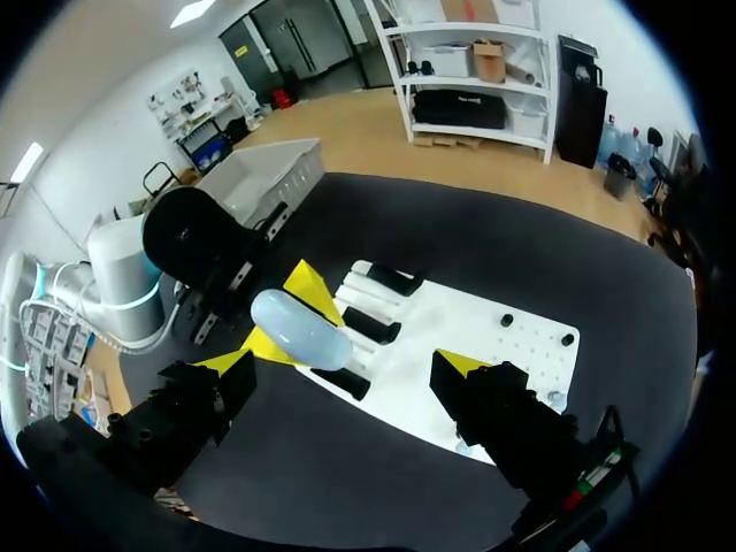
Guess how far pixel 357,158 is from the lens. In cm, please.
184.0
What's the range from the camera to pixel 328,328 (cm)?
11.4
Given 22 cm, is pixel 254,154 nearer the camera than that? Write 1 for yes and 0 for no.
0
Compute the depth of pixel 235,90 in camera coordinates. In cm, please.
312.5
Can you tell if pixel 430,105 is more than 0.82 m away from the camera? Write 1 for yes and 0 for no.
1
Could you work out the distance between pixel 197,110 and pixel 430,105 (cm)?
364.2
